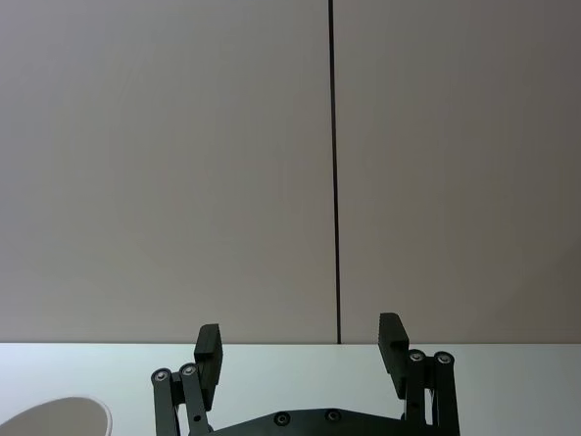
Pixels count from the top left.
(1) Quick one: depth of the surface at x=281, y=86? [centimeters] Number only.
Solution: 38.8
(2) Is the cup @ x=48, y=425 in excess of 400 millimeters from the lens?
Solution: no
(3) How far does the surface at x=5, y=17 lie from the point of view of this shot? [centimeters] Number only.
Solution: 38.8
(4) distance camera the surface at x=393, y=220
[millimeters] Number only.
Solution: 428
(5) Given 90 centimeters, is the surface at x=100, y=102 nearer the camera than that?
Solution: yes
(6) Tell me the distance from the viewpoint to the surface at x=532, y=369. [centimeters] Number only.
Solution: 42.9
